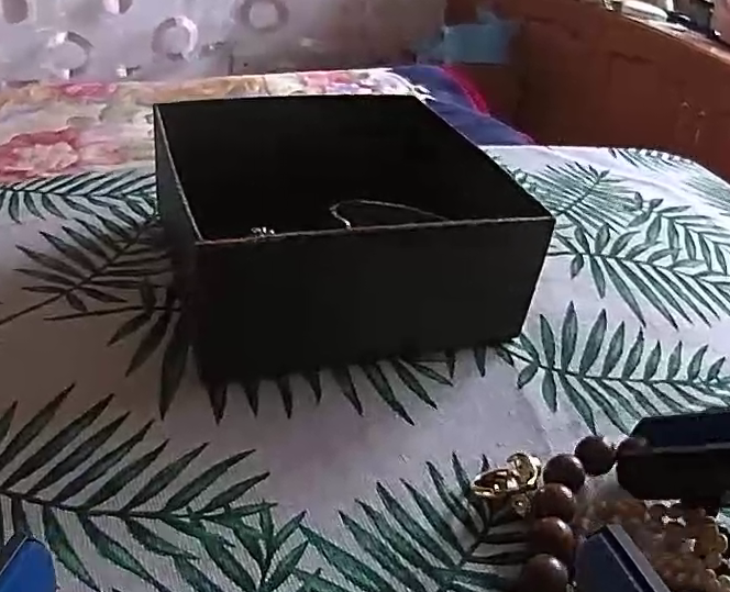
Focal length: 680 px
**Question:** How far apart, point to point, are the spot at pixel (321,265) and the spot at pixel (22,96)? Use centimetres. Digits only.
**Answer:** 127

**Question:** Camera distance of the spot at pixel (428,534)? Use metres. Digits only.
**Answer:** 0.18

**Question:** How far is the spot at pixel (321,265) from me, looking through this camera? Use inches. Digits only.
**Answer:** 8

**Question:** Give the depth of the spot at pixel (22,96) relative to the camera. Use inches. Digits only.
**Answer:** 47

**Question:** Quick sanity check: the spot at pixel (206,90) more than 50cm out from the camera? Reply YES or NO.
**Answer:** YES

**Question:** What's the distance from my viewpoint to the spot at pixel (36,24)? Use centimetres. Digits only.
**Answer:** 172

